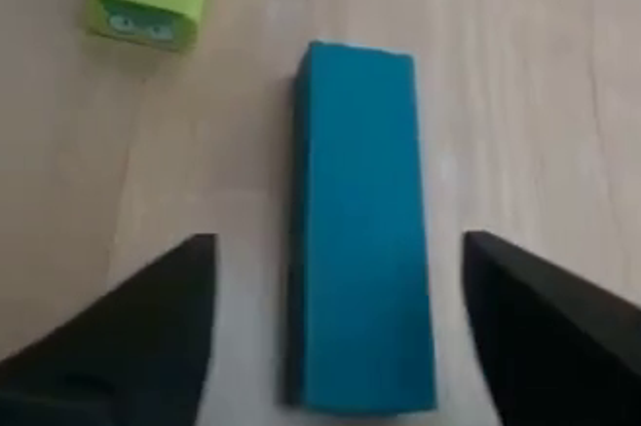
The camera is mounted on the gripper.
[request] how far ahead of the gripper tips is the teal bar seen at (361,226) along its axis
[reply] ~1.1 centimeters
